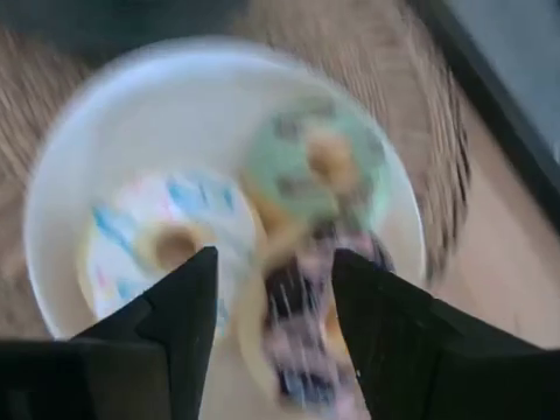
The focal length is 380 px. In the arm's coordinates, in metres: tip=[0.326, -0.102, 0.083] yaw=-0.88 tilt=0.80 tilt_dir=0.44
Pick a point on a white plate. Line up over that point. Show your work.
White plate: at (168, 111)
Going straight down, the gripper lands at: (248, 297)
Offset right in the image ≈ -0.035 m
Offset up in the image ≈ 0.105 m
Image right, in the arm's axes = (cos(yaw), sin(yaw)) = (cos(-0.88), sin(-0.88)) = (0.637, -0.771)
Image up, in the arm's axes = (-sin(yaw), cos(yaw)) = (0.771, 0.637)
Move = offset right × image right + offset up × image up = -0.035 × (0.637, -0.771) + 0.105 × (0.771, 0.637) = (0.059, 0.094) m
New position = tip + move = (0.326, -0.102) + (0.059, 0.094) = (0.385, -0.008) m
Length of the move = √(0.059² + 0.094²) = 0.111 m
Lined up already (within 0.02 m)? 0.111 ≥ 0.02, so no
